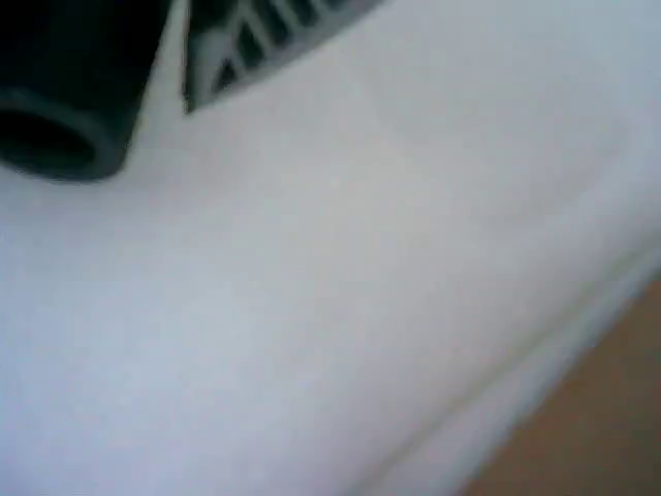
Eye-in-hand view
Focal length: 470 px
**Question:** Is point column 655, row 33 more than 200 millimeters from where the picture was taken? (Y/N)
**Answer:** N

